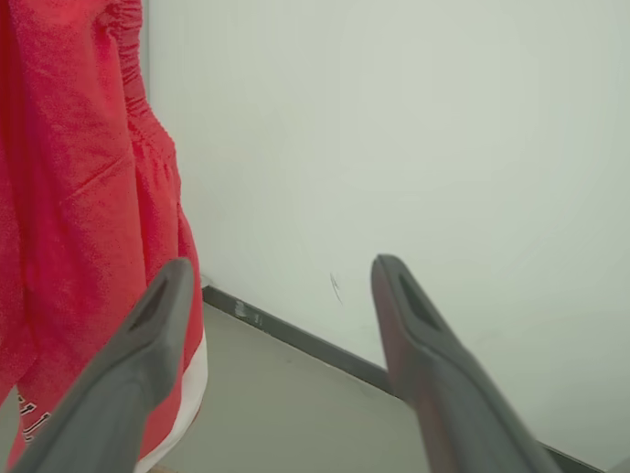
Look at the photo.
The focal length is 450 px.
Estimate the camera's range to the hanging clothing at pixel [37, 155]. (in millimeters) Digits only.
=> 168
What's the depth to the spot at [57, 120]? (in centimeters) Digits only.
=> 16.2
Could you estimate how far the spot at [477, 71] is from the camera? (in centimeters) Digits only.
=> 68.1
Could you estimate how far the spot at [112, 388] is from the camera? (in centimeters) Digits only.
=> 7.3
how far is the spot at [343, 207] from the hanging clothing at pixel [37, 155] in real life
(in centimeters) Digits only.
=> 68.6
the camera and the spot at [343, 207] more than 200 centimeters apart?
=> no
